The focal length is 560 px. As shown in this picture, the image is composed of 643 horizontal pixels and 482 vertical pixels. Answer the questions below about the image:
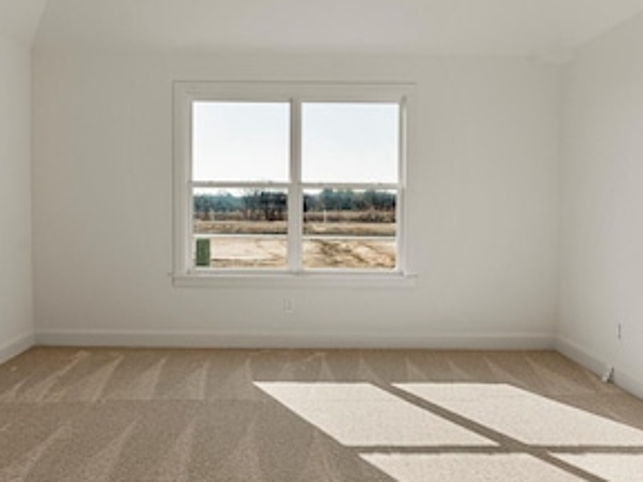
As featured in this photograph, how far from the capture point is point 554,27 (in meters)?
4.28

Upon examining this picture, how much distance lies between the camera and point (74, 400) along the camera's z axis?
3.31 m

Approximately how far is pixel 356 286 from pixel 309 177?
1004 mm

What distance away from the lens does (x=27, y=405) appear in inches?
127

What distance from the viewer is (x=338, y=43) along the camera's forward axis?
4.40 meters

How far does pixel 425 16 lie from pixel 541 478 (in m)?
3.18

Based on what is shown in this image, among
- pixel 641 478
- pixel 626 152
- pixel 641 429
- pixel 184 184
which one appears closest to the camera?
pixel 641 478

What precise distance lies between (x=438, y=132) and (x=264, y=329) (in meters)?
2.16

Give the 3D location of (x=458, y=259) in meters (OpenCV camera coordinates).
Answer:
(1.11, 0.14, 4.69)

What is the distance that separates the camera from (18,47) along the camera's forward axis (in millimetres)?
4163

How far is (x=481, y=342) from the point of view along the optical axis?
15.4ft

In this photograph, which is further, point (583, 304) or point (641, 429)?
point (583, 304)

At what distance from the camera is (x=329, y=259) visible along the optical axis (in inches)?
189

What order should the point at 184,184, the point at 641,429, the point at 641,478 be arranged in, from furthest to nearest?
the point at 184,184 → the point at 641,429 → the point at 641,478

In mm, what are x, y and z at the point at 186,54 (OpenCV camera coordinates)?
(-1115, -1525, 4451)

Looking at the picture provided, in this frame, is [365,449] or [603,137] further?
[603,137]

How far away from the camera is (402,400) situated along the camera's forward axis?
348cm

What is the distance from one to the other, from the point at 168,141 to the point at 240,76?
79 centimetres

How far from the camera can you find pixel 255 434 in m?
2.92

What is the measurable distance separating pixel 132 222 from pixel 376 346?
7.38 ft

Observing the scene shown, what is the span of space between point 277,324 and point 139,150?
1.83m

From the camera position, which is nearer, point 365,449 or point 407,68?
point 365,449

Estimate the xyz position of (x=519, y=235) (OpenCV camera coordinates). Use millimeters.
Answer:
(1599, -58, 4691)
